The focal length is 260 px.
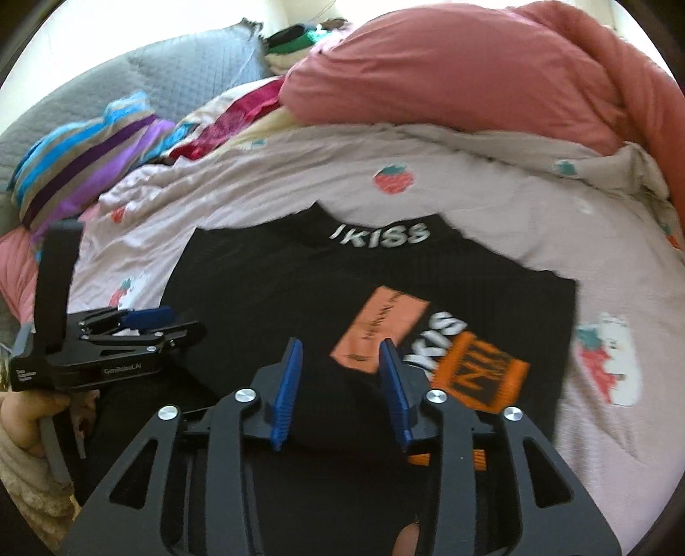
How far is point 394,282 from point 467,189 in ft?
0.569

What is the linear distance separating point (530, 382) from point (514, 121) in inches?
14.06

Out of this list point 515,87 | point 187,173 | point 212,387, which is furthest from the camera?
point 187,173

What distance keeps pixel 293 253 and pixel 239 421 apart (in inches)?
8.19

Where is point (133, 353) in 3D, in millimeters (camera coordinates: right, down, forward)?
(-132, 46, 125)

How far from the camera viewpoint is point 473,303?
0.181 metres

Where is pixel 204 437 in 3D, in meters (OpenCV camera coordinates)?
(-0.041, 0.047, 0.061)

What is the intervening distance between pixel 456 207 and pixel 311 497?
0.975ft

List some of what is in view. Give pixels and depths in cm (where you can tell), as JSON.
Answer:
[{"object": "striped cloth", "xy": [86, 150]}, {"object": "big coral duvet", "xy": [471, 77], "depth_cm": 25.9}]

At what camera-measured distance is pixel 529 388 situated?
12.9 cm

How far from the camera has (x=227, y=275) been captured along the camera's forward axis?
0.790 feet

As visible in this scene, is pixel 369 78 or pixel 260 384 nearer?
pixel 260 384

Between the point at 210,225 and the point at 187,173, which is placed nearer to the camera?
the point at 210,225

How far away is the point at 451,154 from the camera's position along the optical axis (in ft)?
1.111

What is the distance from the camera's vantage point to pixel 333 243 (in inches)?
10.12

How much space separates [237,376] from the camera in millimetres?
165

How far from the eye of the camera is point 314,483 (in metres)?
0.123

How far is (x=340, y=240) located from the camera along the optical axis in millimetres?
257
